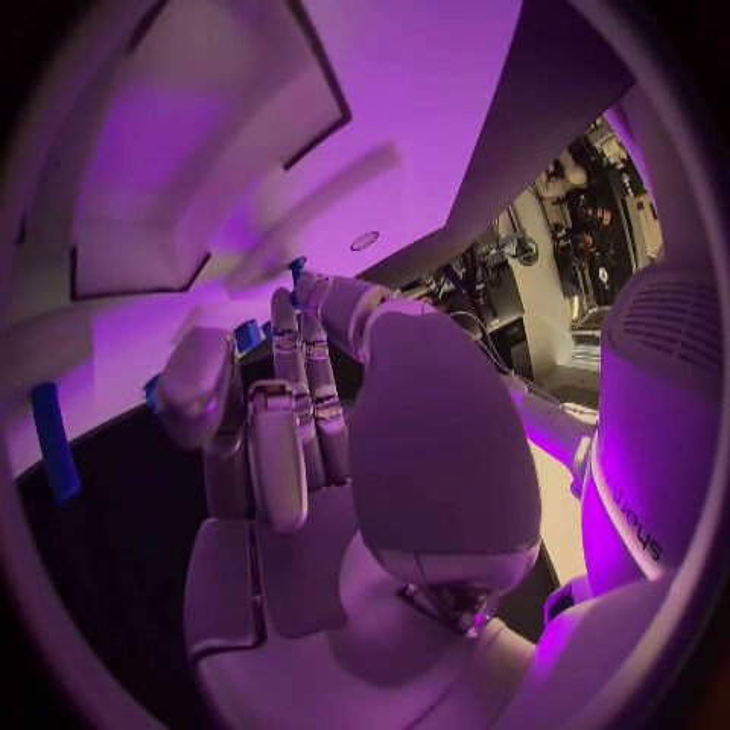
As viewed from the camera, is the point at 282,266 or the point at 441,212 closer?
the point at 282,266

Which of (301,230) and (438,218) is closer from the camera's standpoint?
(301,230)

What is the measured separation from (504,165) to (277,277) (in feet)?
0.639

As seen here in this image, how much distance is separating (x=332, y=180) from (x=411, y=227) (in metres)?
0.123

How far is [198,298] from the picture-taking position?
0.092 metres

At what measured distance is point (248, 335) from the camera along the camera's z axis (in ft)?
0.526

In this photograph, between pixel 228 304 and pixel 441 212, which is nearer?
pixel 228 304

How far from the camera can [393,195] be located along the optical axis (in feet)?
0.346

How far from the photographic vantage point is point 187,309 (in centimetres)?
9.3

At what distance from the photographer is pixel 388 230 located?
0.501 feet

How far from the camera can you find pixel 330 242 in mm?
118

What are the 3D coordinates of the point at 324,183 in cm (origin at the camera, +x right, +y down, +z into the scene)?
(-1.5, -6.1, 7.2)

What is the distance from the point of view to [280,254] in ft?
0.328

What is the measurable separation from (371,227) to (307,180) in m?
0.074

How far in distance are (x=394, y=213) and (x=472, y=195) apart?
10.0 centimetres

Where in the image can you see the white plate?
[412, 92]

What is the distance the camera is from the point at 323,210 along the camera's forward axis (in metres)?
0.085

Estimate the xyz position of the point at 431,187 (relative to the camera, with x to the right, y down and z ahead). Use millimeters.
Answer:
(48, -96, 116)
